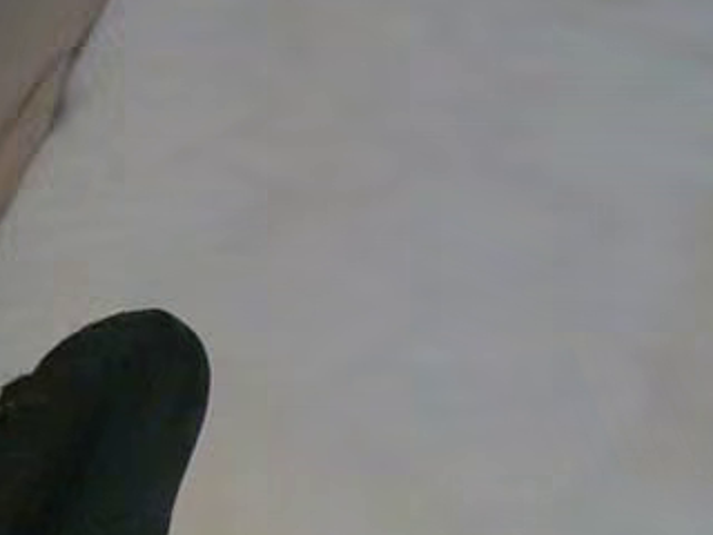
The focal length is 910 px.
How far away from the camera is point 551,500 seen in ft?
1.094

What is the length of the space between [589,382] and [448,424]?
6.4 cm

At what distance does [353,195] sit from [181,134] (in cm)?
13.7

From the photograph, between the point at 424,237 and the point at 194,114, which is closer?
the point at 424,237

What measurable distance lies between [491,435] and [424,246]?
0.133 metres

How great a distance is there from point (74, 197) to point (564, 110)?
0.300 metres

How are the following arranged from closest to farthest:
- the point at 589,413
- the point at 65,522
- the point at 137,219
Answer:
the point at 65,522, the point at 589,413, the point at 137,219

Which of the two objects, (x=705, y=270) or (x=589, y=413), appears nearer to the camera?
(x=589, y=413)

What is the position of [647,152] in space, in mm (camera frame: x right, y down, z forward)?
(170, -67, 524)

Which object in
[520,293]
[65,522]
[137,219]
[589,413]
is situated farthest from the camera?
[137,219]

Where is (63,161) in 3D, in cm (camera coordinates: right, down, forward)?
(-17.6, -6.3, 56.6)

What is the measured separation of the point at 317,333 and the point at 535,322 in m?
0.100

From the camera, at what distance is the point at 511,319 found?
0.415 meters

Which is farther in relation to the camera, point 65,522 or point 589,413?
point 589,413

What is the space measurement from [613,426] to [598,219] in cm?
14.8

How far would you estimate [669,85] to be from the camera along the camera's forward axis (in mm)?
588

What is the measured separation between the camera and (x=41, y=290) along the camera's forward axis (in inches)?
18.36

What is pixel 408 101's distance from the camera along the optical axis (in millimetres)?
594

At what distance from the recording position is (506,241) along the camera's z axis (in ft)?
1.522

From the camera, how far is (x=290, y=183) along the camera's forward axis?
526 millimetres

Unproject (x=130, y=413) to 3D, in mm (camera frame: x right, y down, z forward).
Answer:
(-20, 13, 81)

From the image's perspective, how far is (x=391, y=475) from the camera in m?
0.349

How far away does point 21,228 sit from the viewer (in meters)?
0.513
